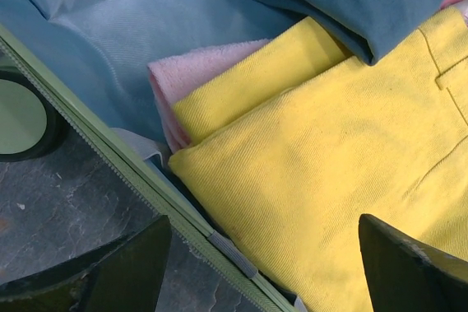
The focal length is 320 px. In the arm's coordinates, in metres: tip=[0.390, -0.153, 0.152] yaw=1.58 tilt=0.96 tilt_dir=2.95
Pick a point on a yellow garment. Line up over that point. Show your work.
Yellow garment: pixel (353, 146)
Going straight down, the gripper lands at: (245, 216)
Gap right in the picture ~ 0.081 m
Gap up in the picture ~ 0.046 m
Picture right, in the arm's axes = (cos(yaw), sin(yaw)) = (cos(1.58), sin(1.58)) = (-0.009, 1.000)
Picture up, in the arm's axes = (-sin(yaw), cos(yaw)) = (-1.000, -0.009)
Move = gap right * picture right + gap up * picture up = 0.081 * (-0.009, 1.000) + 0.046 * (-1.000, -0.009) = (-0.047, 0.081) m
Target = tip + move = (0.390, -0.153) + (-0.047, 0.081) = (0.343, -0.072) m
Distance to move = sqrt((-0.047)**2 + 0.081**2) = 0.094 m
Lined up before the move (within 0.02 m)? 0.094 >= 0.02, so no
